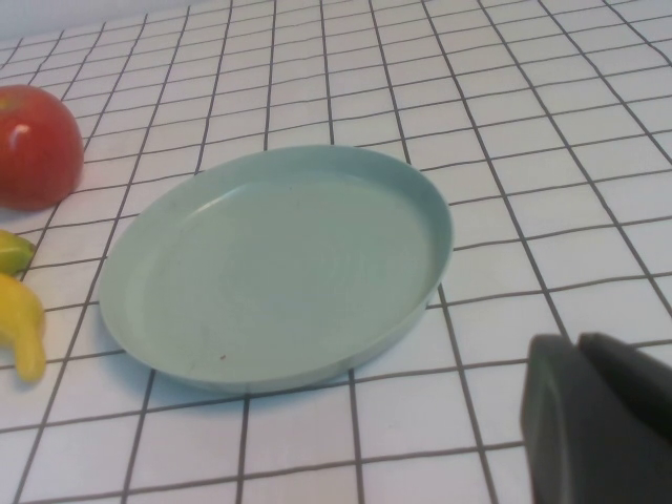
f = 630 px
Of the surface at (243, 344) and the surface at (512, 403), the one farther from the camera is the surface at (243, 344).
In camera coordinates, the blue-green plate @ (274, 268) has a depth of 14.6 inches.
Out of the surface at (105, 175) and the surface at (595, 417), the one further from the camera is the surface at (105, 175).
Relative to the camera, the surface at (423, 370) sits at a depth of 12.0 inches.
The surface at (222, 280) lies at roughly 14.6 inches from the camera.
In camera coordinates, the surface at (127, 59) has a depth of 26.0 inches.
Measured in 3D, the distance from the blue-green plate @ (274, 268) to the surface at (127, 59) is 15.8 inches.
